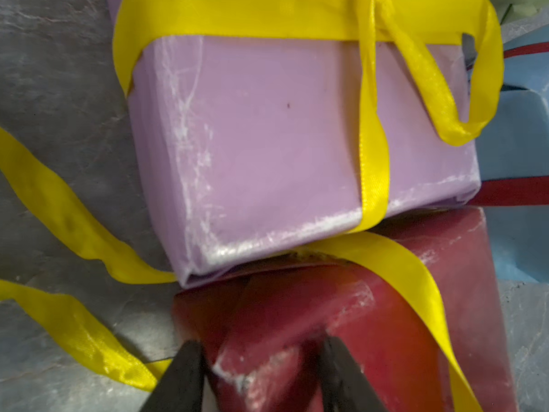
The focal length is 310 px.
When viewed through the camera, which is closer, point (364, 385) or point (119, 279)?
point (364, 385)

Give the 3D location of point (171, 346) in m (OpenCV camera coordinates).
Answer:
(-0.050, 0.062, 0.148)

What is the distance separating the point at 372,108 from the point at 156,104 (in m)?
0.068

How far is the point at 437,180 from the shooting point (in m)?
0.121

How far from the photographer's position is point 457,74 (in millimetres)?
123

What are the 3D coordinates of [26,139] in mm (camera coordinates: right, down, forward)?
(-100, -25, 115)

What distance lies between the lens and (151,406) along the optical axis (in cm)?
6.9

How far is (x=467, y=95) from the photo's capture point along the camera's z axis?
12.6cm

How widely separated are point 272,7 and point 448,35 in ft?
0.240

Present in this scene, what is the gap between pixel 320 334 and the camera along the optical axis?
0.287 ft

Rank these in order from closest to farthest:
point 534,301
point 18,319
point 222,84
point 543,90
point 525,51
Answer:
1. point 222,84
2. point 18,319
3. point 543,90
4. point 525,51
5. point 534,301

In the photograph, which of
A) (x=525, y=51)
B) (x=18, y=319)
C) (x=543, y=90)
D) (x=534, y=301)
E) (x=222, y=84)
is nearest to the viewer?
(x=222, y=84)

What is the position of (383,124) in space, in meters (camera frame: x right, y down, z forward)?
(0.037, -0.027, 0.107)

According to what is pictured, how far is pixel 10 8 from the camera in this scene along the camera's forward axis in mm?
110

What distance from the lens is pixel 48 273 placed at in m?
0.121

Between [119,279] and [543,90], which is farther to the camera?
[543,90]

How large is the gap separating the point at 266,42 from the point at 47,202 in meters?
0.105

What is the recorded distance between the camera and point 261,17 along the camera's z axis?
0.270 feet

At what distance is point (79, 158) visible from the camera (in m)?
0.125

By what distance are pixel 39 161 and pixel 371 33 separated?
13.3 centimetres

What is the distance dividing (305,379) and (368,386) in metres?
0.017

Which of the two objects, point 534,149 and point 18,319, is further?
point 534,149
